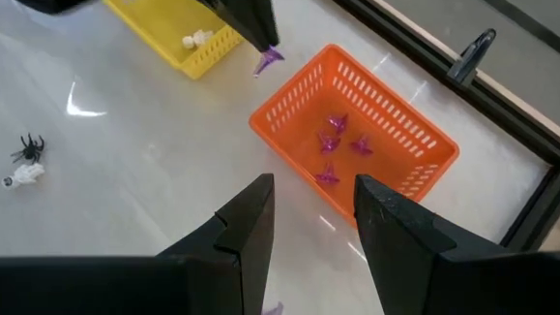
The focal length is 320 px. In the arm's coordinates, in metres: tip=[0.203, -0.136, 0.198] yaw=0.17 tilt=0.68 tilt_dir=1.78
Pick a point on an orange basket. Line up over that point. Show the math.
Orange basket: pixel (371, 131)
Going straight down, the gripper lands at: (311, 226)
Gap right in the picture ≈ 0.065 m
Gap up in the picture ≈ 0.094 m
Picture right, in the arm's axes = (cos(yaw), sin(yaw)) = (cos(0.17), sin(0.17)) = (0.986, 0.169)
Picture up, in the arm's axes = (-sin(yaw), cos(yaw)) = (-0.169, 0.986)
Move = gap right · picture right + gap up · picture up = 0.065 · (0.986, 0.169) + 0.094 · (-0.169, 0.986) = (0.048, 0.104) m
Target = tip + move = (0.203, -0.136) + (0.048, 0.104) = (0.251, -0.032) m
Length of the move = √(0.048² + 0.104²) = 0.115 m
Lined up to begin with (within 0.02 m)? 0.115 ≥ 0.02, so no
